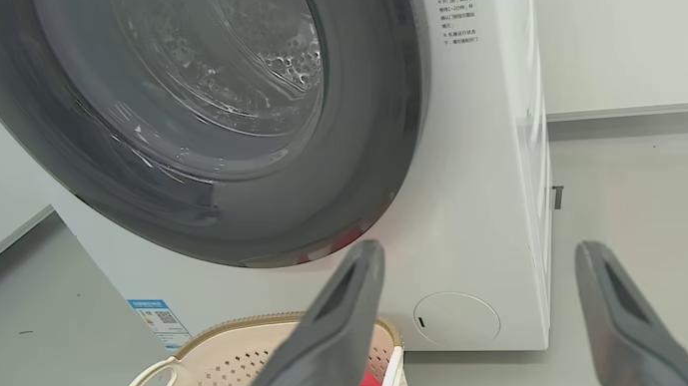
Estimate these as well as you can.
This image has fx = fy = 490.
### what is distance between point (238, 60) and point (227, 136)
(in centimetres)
Somewhere around 9.5 centimetres.

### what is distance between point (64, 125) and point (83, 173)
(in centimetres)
Somewhere around 5.0 centimetres.

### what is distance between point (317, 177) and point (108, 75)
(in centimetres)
Somewhere around 26.1 centimetres.

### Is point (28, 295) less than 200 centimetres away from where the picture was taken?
Yes.

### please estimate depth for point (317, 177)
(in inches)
About 19.3 inches from the camera.

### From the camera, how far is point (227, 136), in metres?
Looks like 0.589 metres.

